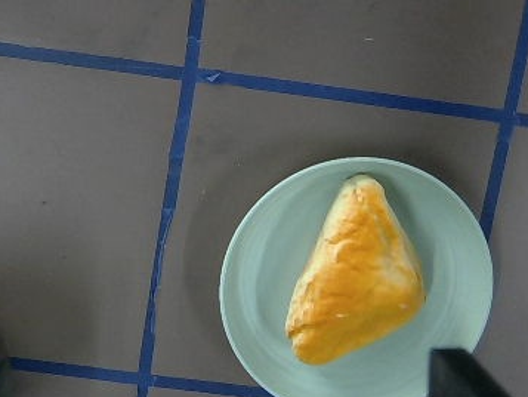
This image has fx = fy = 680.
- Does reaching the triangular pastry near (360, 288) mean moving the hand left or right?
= right
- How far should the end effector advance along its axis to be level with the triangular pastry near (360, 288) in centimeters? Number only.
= 30.0
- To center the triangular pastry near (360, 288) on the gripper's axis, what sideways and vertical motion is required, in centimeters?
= 12.1 to the right / 8.6 down
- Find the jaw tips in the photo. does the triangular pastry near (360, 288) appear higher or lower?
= higher
